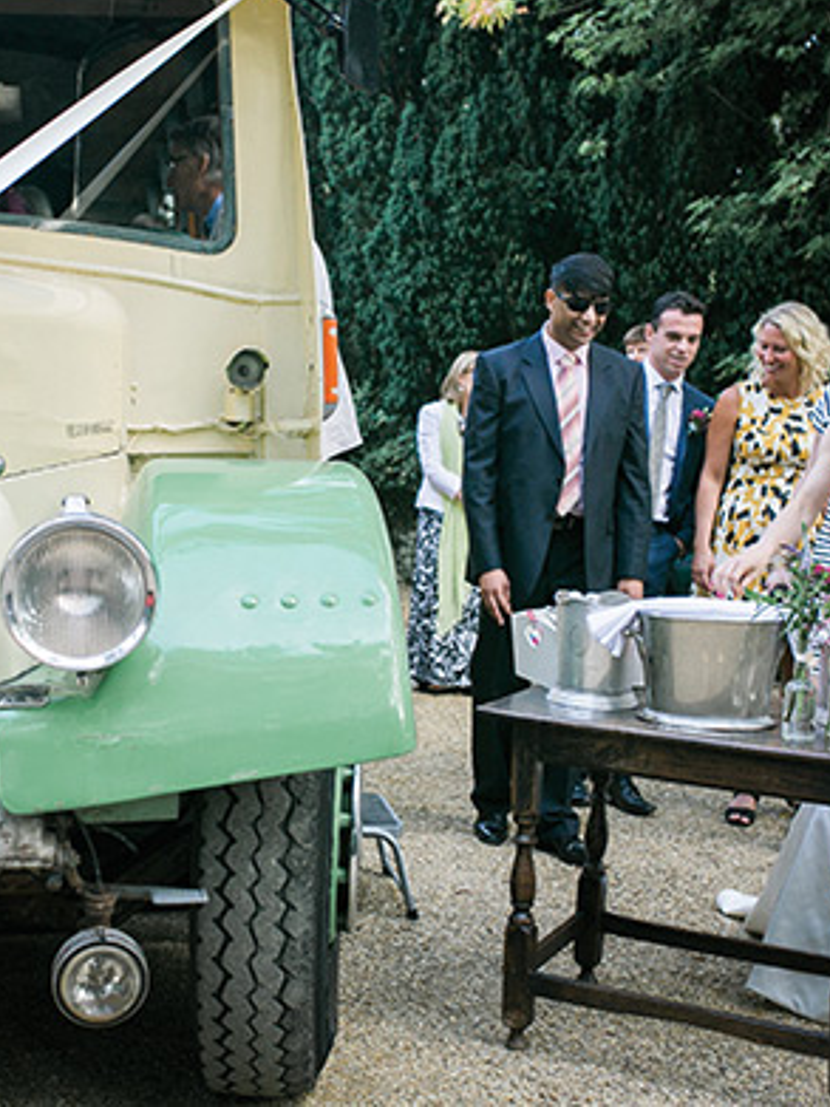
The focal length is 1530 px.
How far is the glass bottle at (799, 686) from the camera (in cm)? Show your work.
Opposite edges: (795, 643), (795, 740)
Real size ≈ 20.8 cm
Size in the image = 740 - 643 = 97 px
Depth = focal length · real size / size in the image = 1530 · 20.8 / 97 = 328.1 cm
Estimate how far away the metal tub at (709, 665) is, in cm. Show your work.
Opposite edges: (641, 648), (783, 648)
Real size ≈ 30.6 cm
Size in the image = 783 - 641 = 142 px
Depth = focal length · real size / size in the image = 1530 · 30.6 / 142 = 329.7 cm
